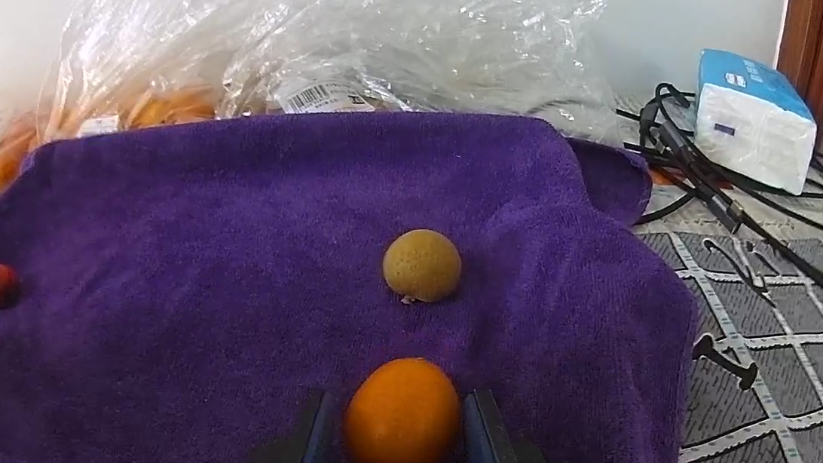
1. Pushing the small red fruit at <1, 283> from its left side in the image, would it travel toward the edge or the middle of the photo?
the middle
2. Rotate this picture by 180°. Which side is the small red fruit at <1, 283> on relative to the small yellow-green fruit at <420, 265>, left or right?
right
